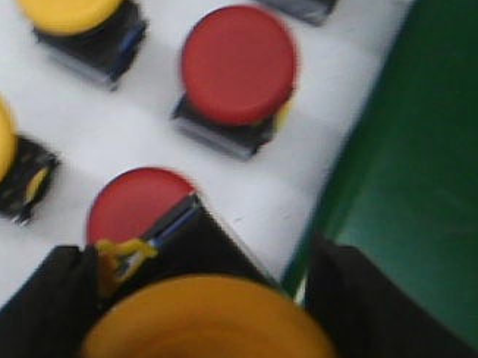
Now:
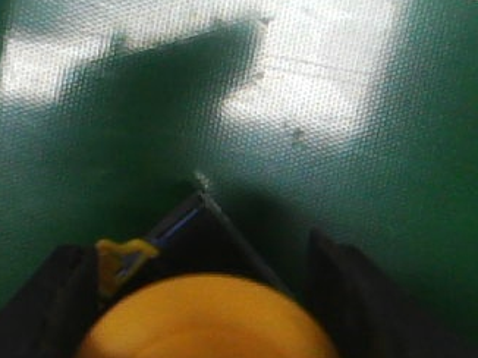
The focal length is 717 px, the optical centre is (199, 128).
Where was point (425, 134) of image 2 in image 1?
out of view
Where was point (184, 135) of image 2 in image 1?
out of view
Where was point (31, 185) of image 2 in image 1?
[443, 122]
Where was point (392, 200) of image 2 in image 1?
out of view
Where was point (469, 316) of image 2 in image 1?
out of view
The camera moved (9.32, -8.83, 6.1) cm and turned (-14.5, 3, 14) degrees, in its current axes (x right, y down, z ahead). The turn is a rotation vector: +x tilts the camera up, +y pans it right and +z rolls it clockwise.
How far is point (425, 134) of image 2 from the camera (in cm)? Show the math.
Same point in image 1: out of view, so can't triangulate
Depth: about 16.2 cm
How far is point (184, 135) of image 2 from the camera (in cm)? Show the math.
Same point in image 1: out of view, so can't triangulate
Depth: about 16.1 cm
